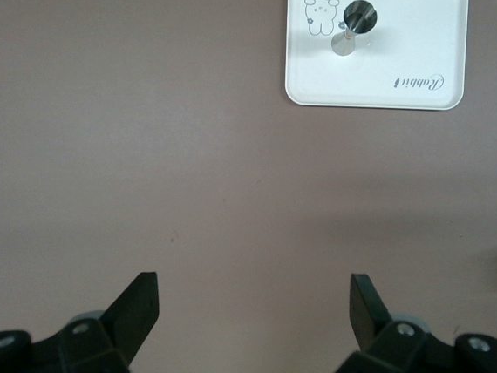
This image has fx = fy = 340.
How would the gripper need to translate, in its own coordinates, for its tips to touch the metal jigger?
Answer: 0.128 m right / 0.246 m up / 0.324 m forward
